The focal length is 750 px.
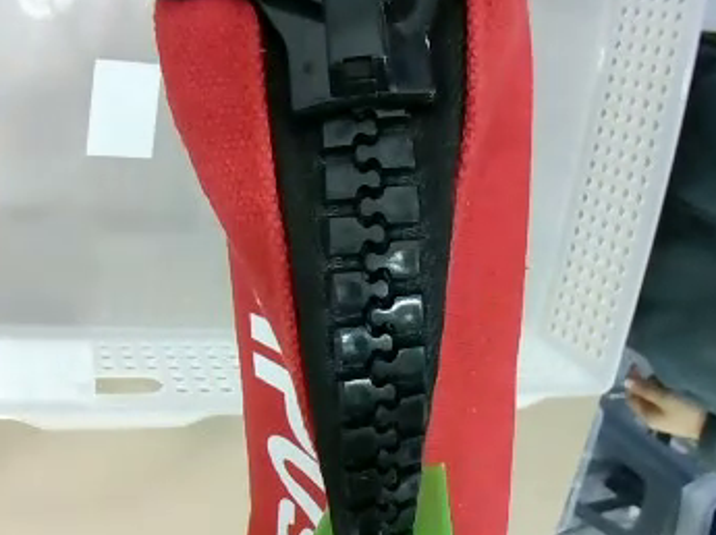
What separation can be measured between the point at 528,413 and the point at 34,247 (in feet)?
1.232

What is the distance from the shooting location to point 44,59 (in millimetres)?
352

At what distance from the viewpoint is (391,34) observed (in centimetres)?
10.0

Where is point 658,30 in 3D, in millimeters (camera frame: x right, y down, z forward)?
(191, -154, 440)

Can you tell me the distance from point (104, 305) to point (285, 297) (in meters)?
0.327

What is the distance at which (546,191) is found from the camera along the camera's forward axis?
1.647 feet

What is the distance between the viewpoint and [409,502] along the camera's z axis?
0.113 meters

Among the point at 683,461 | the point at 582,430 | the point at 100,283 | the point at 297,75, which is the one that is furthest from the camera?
the point at 683,461

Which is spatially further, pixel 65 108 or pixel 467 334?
pixel 65 108

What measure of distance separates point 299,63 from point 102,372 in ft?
1.035

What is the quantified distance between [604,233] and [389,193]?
417 millimetres

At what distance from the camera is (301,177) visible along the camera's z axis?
0.336ft

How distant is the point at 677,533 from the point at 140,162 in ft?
5.161

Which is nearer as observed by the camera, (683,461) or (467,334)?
(467,334)

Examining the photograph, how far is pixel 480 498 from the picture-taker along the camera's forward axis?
158 mm

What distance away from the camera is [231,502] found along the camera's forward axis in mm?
478

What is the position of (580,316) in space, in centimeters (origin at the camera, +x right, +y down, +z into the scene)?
(15.3, 3.3, 50.2)

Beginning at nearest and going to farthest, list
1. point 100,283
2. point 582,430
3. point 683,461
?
point 100,283
point 582,430
point 683,461

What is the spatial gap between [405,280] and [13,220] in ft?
1.082

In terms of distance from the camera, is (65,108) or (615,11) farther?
(615,11)

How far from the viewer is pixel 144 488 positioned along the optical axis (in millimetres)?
450

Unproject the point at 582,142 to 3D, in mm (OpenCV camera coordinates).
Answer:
(154, -87, 499)

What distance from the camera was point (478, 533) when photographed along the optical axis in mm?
163
